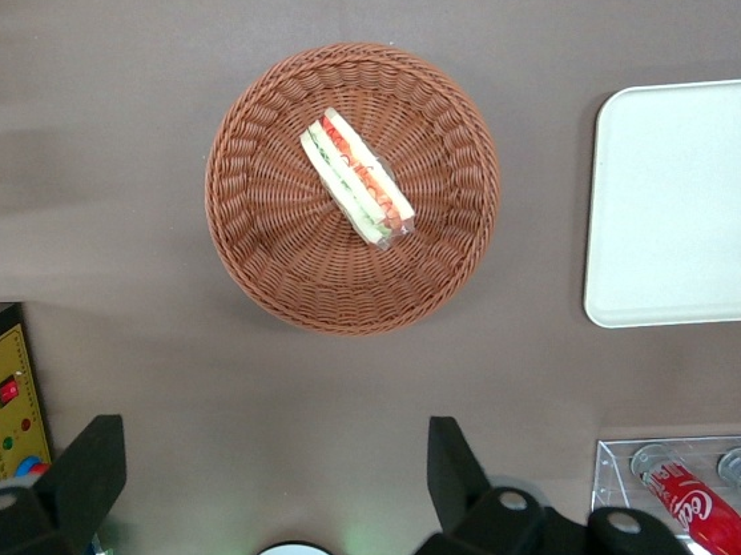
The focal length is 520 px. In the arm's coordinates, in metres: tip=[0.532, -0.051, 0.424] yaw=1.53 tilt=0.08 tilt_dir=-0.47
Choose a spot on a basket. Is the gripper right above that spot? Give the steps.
Basket: pixel (276, 238)
Where the gripper would land: (318, 216)
Error right in the image: about -0.047 m
Error up in the image: about -0.025 m
Image right, in the arm's axes = (cos(yaw), sin(yaw)) = (cos(1.53), sin(1.53)) = (0.041, 0.999)
Image up, in the arm's axes = (-sin(yaw), cos(yaw)) = (-0.999, 0.041)
Move = error right * image right + error up * image up = -0.047 * (0.041, 0.999) + (-0.025) * (-0.999, 0.041) = (0.023, -0.048) m
New position = tip + move = (0.532, -0.051) + (0.023, -0.048) = (0.555, -0.099) m
Length of the move = sqrt(0.023^2 + (-0.048)^2) = 0.053 m
Lined up (within 0.02 m)? 0.053 >= 0.02, so no
